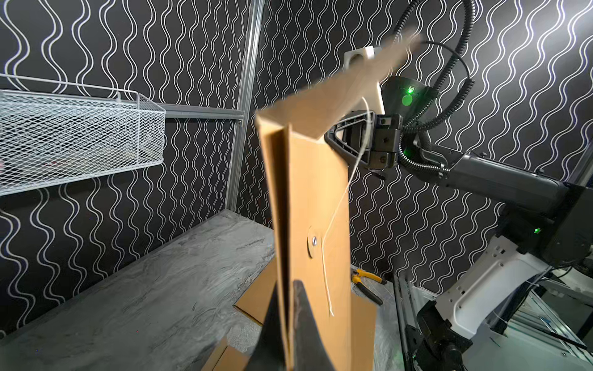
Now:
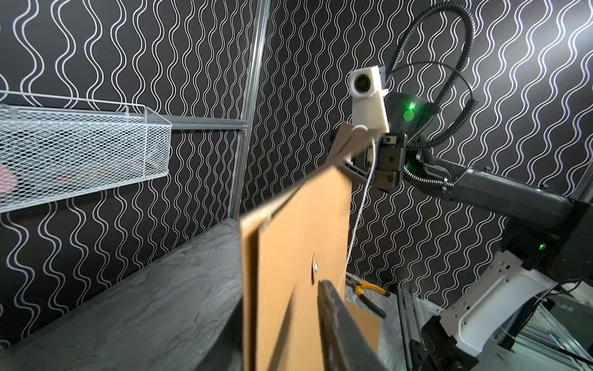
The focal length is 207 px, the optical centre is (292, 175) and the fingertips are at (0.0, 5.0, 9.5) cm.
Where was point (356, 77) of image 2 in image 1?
[351, 57]
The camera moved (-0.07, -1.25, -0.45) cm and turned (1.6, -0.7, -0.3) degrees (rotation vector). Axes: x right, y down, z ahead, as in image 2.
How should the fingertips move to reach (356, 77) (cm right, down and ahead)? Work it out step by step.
Same point in image 1: (351, 57)
Lens distortion: small, but non-square pixels can throw off triangulation
Depth by eye ≈ 27.8 cm
Right of the camera ≈ 8.6 cm
Down from the camera ≈ -12.3 cm
From the fingertips = (right, down, depth) - fingertips = (8.6, -12.3, 27.8) - (0.0, 5.0, 9.5) = (8.6, -17.3, 18.3) cm
Between the fingers? no
